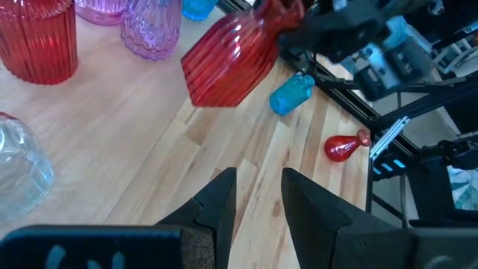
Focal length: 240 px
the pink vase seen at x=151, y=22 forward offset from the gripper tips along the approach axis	19.5 cm
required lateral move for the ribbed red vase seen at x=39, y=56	left
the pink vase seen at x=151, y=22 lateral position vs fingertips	10.9 cm left
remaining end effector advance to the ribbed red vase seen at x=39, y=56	11.7 cm
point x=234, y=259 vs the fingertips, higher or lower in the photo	lower
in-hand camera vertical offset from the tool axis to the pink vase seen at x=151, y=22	8.3 cm up
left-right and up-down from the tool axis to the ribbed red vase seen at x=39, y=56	18.1 cm left and 5.0 cm up
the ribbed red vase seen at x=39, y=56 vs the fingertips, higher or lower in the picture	higher
